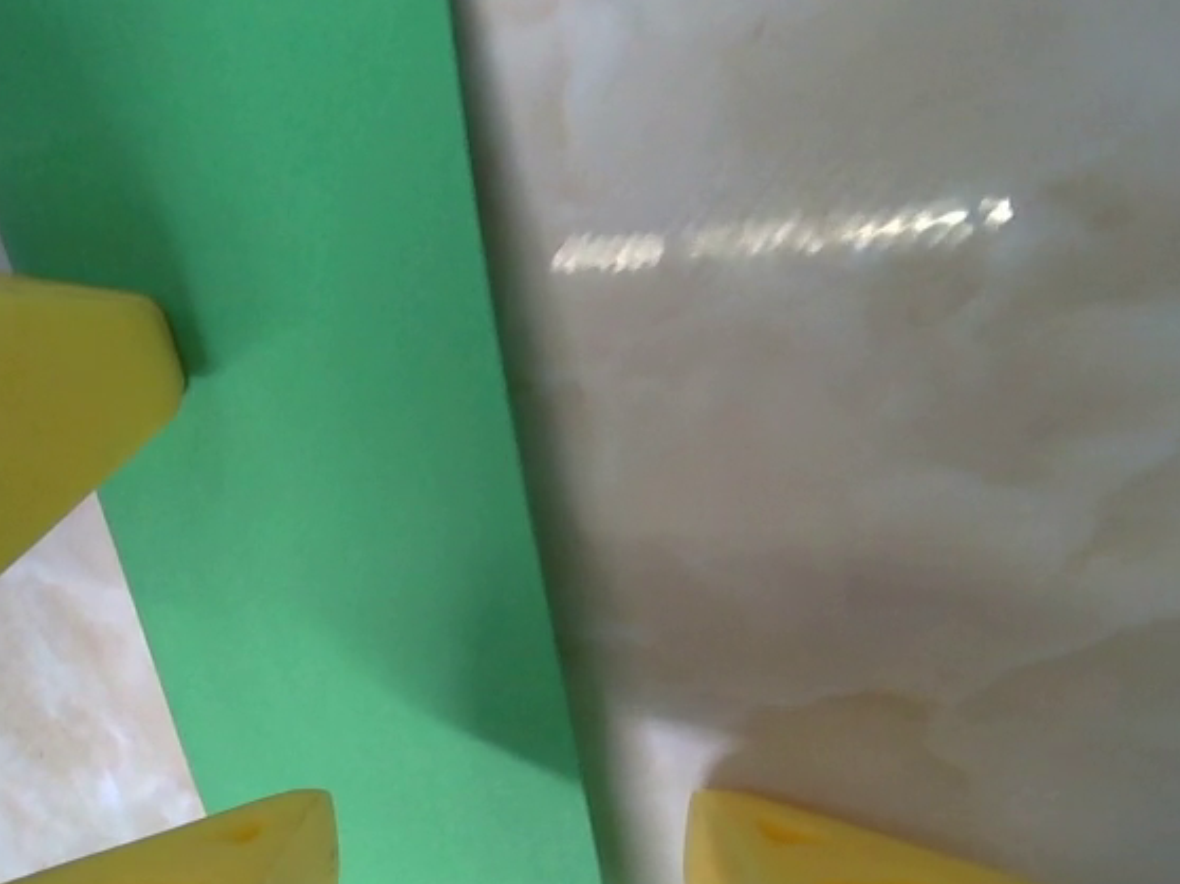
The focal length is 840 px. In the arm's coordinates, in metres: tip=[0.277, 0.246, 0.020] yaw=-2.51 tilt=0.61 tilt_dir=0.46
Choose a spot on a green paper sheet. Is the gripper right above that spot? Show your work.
Green paper sheet: pixel (250, 161)
Spot straight below the gripper: (568, 771)
Gap right in the image: about -0.044 m
Gap up in the image: about 0.070 m
Image right, in the arm's axes = (cos(yaw), sin(yaw)) = (cos(-2.51), sin(-2.51)) = (-0.807, -0.590)
Image up, in the arm's axes = (-sin(yaw), cos(yaw)) = (0.590, -0.807)
Move = gap right * image right + gap up * image up = -0.044 * (-0.807, -0.590) + 0.070 * (0.590, -0.807) = (0.077, -0.031) m
Goal = tip + move = (0.277, 0.246) + (0.077, -0.031) = (0.354, 0.215) m
Length of the move = sqrt(0.077^2 + (-0.031)^2) = 0.083 m
Lined up (within 0.02 m)? 0.083 >= 0.02, so no
